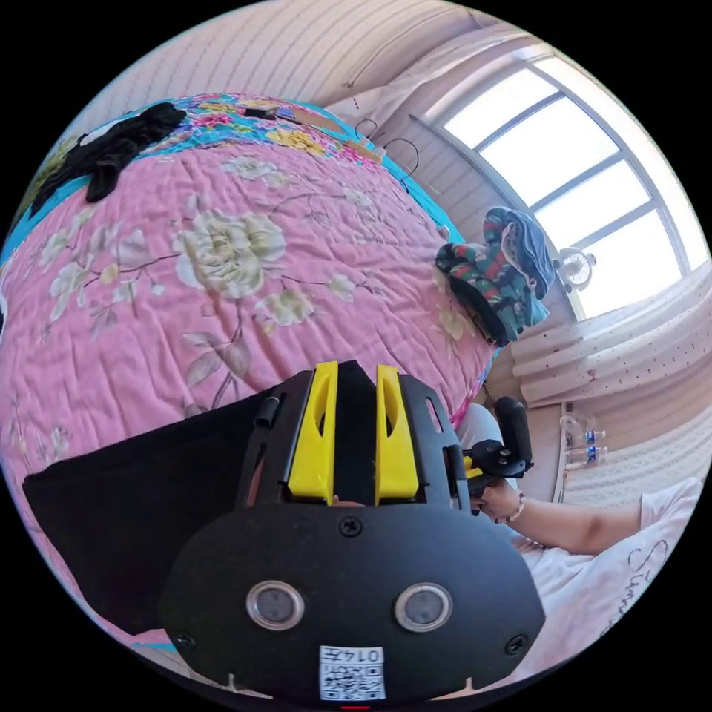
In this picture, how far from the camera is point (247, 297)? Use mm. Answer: about 268 millimetres
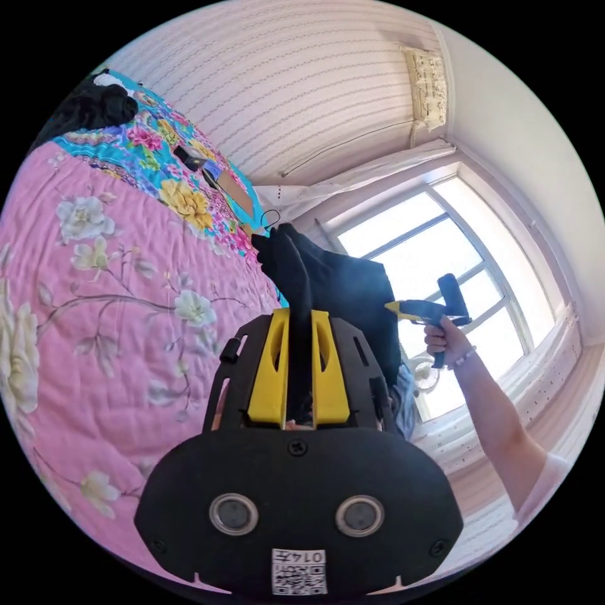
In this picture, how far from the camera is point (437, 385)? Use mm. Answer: about 1126 millimetres
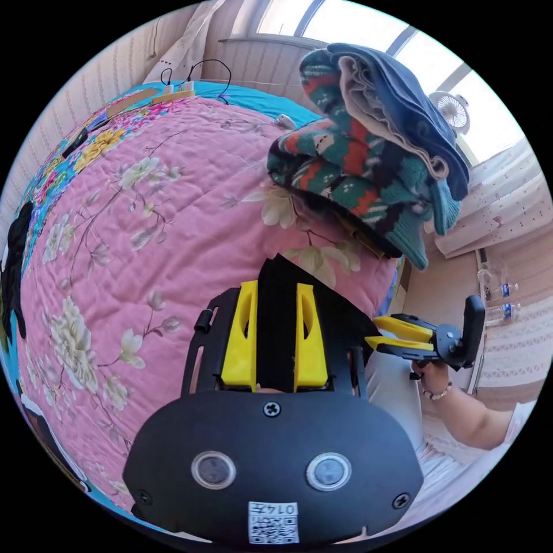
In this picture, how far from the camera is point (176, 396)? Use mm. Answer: about 183 millimetres
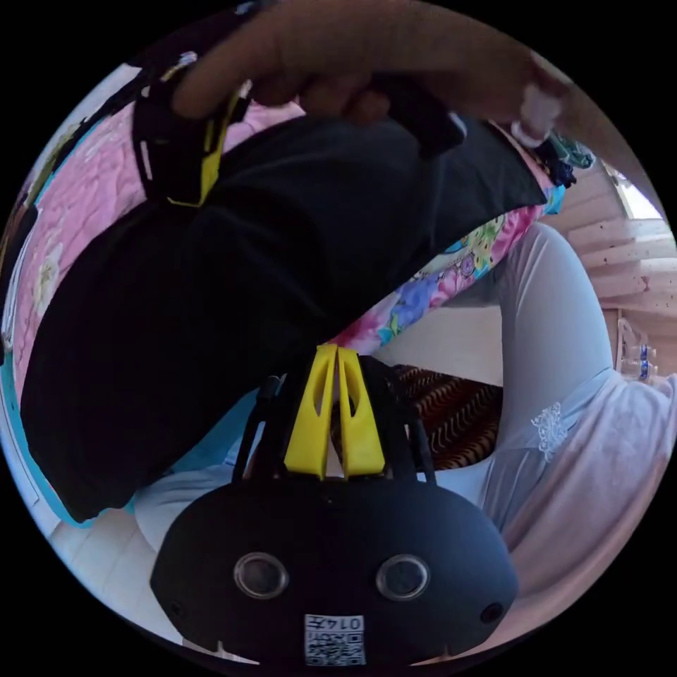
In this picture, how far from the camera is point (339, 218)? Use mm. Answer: about 130 millimetres
